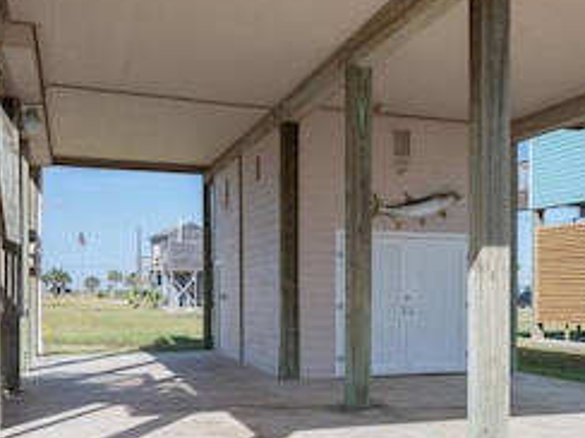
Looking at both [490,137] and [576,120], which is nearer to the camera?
[490,137]

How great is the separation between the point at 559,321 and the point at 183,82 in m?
11.8

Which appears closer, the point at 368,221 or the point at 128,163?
the point at 368,221

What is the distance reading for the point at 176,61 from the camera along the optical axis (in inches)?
357

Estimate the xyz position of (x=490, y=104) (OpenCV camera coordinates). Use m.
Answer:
(1.35, -0.79, 5.42)

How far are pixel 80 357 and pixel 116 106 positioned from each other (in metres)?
4.99

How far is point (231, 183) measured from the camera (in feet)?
48.7

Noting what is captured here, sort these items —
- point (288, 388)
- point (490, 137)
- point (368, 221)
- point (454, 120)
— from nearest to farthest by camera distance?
point (490, 137)
point (368, 221)
point (288, 388)
point (454, 120)

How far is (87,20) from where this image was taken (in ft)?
25.5

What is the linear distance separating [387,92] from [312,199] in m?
1.84

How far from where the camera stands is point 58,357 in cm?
1448

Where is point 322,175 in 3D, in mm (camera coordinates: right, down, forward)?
(436, -573, 10975)

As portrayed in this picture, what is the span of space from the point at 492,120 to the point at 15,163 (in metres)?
7.23

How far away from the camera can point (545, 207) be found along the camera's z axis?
19670mm

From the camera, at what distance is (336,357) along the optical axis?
35.5ft

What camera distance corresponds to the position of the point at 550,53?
8.17 metres

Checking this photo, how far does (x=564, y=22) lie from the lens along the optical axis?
7227mm

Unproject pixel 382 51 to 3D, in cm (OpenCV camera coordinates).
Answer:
(84, -154, 745)

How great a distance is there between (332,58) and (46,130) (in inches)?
229

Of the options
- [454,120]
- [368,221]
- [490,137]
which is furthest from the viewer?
[454,120]

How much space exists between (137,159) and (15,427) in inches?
375

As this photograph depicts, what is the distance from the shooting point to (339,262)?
1092cm

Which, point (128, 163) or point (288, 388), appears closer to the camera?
point (288, 388)
